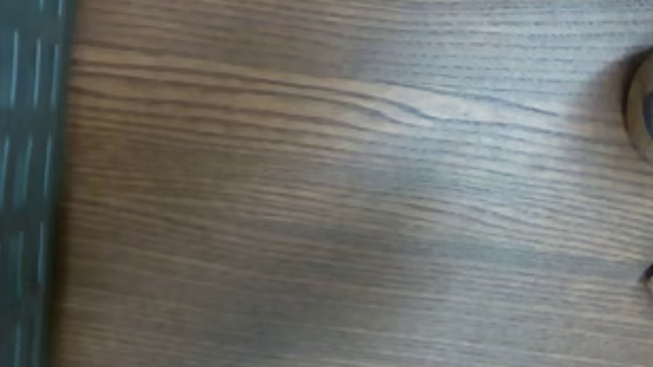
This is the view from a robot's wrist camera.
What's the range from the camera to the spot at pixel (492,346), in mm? Depth: 335 millimeters.
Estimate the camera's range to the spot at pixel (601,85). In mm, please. I'd estimate 322 millimeters.
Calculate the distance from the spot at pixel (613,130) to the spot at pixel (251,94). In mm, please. roughly 176 millimeters
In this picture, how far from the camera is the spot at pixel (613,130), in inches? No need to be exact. It's 13 inches away.
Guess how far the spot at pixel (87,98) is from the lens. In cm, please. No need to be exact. The depth is 34 centimeters.
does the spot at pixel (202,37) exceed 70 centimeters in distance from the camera nope
